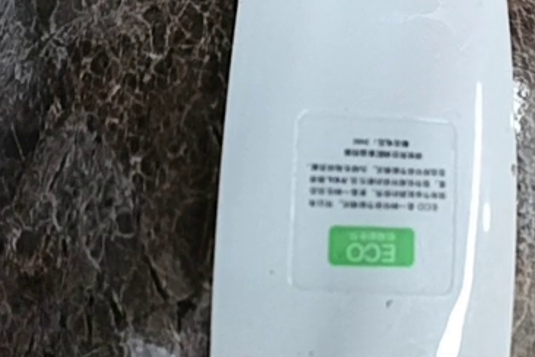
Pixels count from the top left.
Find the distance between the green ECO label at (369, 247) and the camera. 84 mm
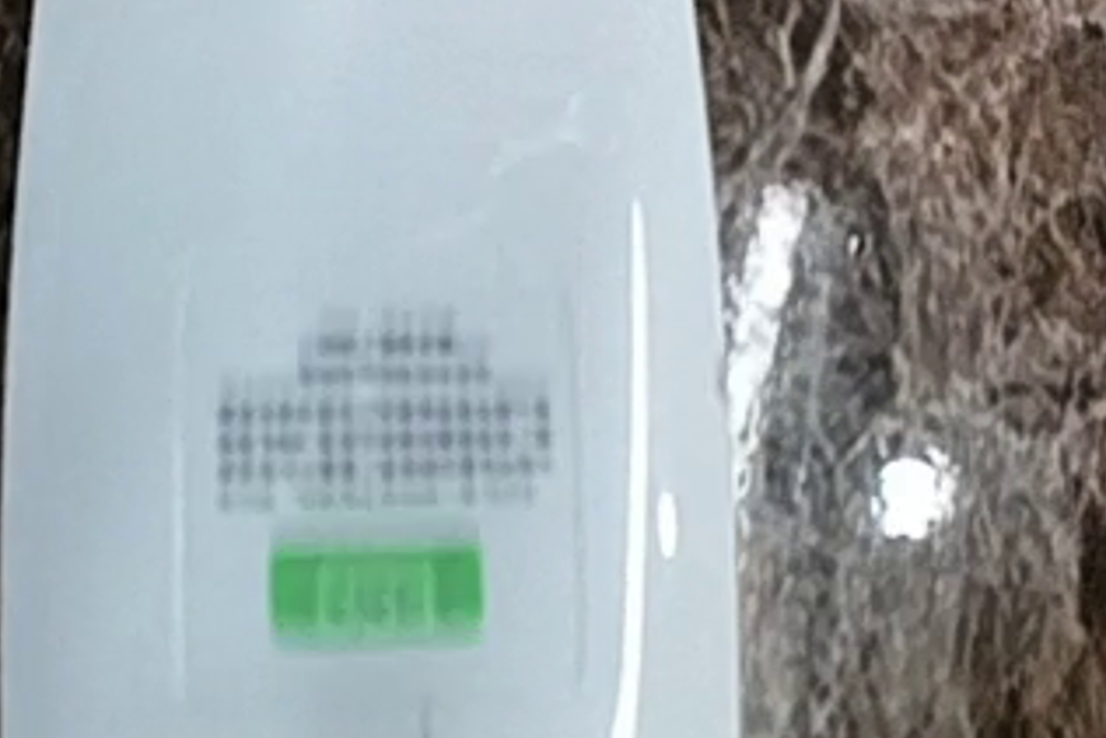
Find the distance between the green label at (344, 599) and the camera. 82 mm
